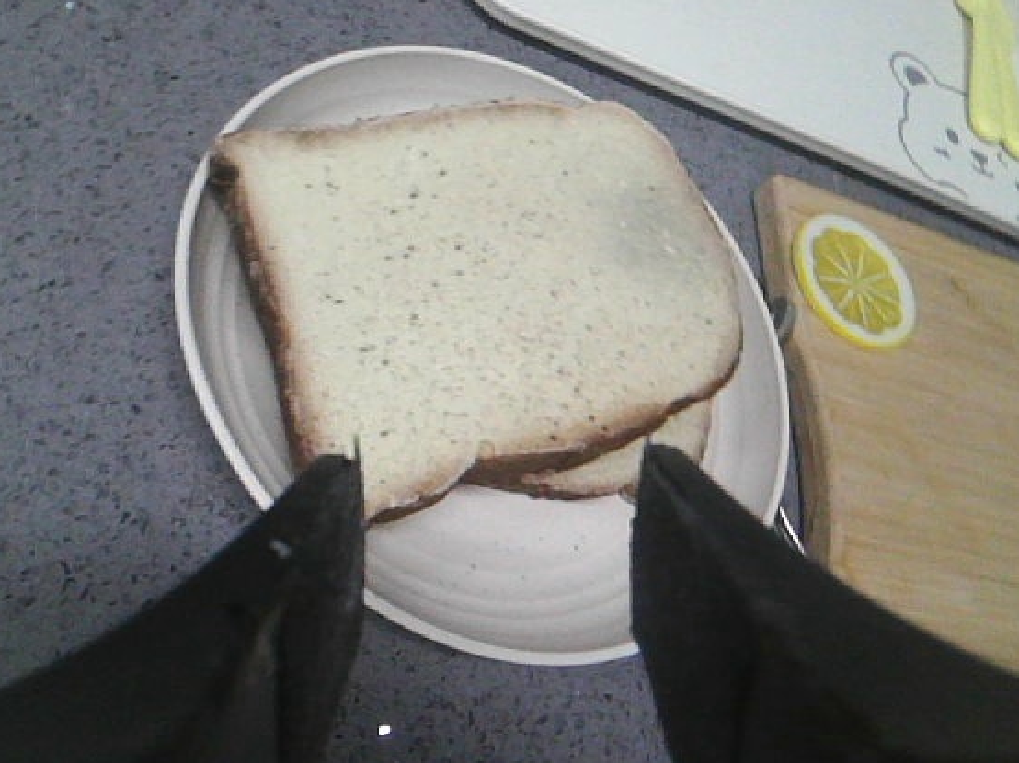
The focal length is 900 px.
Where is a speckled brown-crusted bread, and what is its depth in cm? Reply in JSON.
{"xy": [492, 284], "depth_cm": 24.7}
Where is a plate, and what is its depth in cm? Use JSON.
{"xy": [501, 576], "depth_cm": 25.9}
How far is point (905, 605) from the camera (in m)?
0.307
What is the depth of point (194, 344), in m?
0.221
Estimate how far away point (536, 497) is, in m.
0.272
